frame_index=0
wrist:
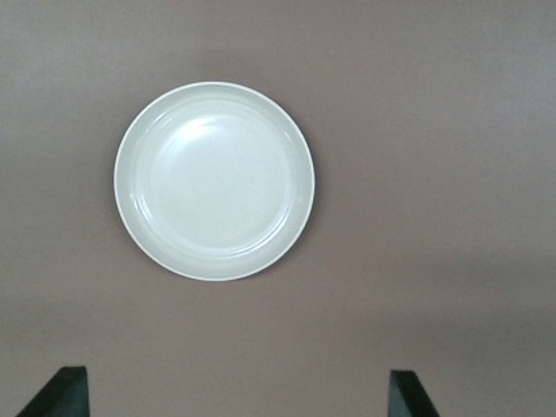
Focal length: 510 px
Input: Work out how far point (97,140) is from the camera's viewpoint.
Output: 52.7 centimeters
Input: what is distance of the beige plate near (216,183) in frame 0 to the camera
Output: 52.6 centimeters
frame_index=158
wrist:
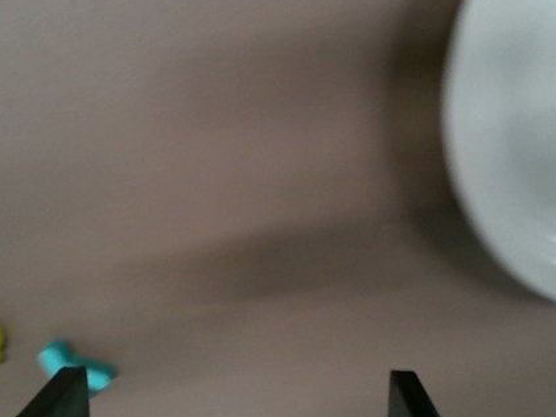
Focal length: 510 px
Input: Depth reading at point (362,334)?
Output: 24.4 centimeters
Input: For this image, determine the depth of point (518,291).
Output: 23.9 centimeters
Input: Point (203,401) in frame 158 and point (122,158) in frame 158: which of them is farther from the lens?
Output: Point (203,401) in frame 158
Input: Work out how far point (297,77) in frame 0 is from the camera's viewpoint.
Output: 51.6 centimeters
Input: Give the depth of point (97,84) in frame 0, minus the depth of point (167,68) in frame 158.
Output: 32.3 centimeters
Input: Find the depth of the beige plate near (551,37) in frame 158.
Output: 19.3 centimeters
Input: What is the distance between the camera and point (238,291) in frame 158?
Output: 23.2 centimeters
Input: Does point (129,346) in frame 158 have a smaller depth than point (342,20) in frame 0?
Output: Yes
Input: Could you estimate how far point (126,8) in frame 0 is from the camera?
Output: 50.8 centimeters
